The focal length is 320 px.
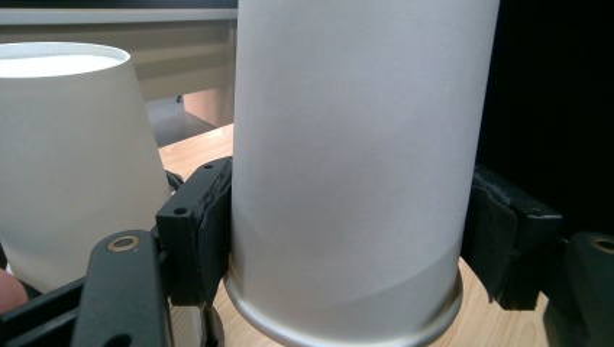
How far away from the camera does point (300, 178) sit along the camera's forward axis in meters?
0.07

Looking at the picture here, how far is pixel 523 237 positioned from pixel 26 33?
1508 millimetres

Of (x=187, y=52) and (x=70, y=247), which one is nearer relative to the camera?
(x=70, y=247)

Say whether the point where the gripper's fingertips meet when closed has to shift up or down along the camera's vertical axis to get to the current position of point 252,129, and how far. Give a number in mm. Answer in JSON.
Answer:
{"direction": "up", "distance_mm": 18}

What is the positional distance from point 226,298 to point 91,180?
7.02 inches

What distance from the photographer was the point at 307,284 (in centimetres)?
7.2

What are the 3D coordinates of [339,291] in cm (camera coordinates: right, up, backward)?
(0.7, -2.7, -7.1)

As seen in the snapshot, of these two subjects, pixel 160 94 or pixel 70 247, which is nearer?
pixel 70 247

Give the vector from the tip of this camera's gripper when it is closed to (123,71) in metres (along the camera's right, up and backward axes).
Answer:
(-0.076, 0.045, 0.000)

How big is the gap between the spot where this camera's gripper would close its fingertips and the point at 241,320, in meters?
0.18

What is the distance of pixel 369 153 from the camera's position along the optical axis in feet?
0.20

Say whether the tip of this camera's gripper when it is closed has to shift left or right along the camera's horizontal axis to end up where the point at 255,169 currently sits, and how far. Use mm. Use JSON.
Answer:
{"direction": "left", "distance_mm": 21}

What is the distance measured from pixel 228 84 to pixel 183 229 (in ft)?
6.12

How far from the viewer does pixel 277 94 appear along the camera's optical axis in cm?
6.5

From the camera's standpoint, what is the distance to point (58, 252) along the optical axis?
0.12m

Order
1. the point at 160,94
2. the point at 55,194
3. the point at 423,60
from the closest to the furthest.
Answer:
the point at 423,60 → the point at 55,194 → the point at 160,94

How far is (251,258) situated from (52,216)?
0.08 m

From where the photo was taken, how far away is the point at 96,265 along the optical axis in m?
0.06

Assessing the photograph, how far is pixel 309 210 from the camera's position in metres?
0.07

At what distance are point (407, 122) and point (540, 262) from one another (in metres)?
0.05

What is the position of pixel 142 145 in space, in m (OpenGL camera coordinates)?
(-0.067, 0.012, -0.128)

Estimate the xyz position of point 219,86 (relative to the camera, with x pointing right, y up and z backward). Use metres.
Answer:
(-0.494, 0.496, -1.771)

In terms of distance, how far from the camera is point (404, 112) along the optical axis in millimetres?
61

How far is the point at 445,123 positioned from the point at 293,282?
0.160 ft

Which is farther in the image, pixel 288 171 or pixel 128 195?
pixel 128 195

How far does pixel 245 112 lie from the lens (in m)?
0.07

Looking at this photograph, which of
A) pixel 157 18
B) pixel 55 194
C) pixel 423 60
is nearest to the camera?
pixel 423 60
